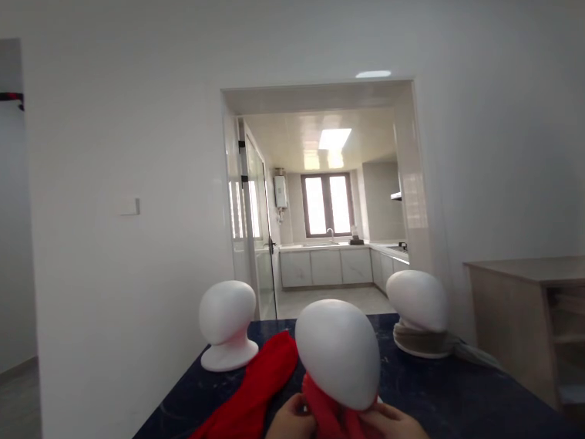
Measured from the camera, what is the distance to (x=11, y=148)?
1167 millimetres

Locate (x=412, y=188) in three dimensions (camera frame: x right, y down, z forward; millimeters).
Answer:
(569, -196, 1108)

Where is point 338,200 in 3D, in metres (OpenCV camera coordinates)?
(0.877, -0.493, 4.558)

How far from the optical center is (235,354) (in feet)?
2.32

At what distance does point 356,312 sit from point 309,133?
309.5 centimetres

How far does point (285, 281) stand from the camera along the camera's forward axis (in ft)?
13.42

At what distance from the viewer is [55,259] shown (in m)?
1.10

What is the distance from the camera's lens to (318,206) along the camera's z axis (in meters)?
4.62

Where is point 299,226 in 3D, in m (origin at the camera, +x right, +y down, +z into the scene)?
(0.131, 0.160, 4.484)

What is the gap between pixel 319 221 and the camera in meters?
4.72

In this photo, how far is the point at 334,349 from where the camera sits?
0.44 m

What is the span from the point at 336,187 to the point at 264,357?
4.07 metres

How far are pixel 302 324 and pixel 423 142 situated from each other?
101.1 cm

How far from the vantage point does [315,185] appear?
4.53 metres

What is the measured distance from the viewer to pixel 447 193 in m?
0.99

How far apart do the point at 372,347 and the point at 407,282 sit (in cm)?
33.0
